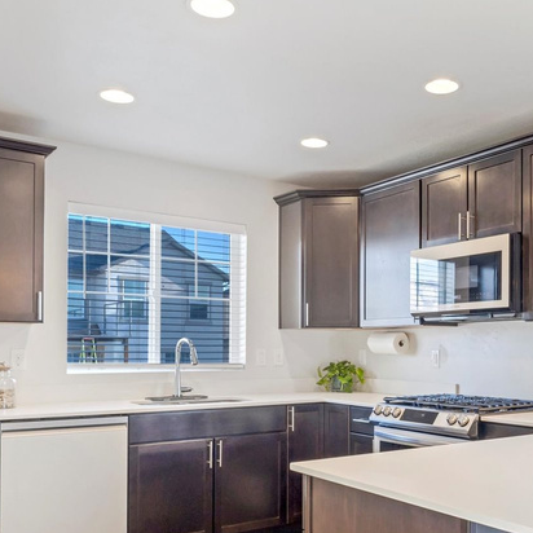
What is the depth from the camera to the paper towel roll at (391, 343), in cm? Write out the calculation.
Edges: (366, 344), (410, 342)
True span across the view ≈ 31.0 cm
Span in pixels = √((410 - 366)² + (344 - 342)²) = 44 px
Focal length ≈ 650 px
Distance from the camera = focal length × true span / span in pixels = 650 × 31.0 / 44 = 458.0 cm
